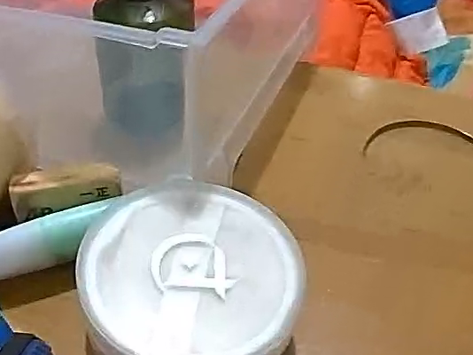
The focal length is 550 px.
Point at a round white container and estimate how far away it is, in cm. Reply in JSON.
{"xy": [189, 281], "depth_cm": 14.8}
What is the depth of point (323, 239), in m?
0.204
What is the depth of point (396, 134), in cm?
25.9
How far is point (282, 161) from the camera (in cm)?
23.5
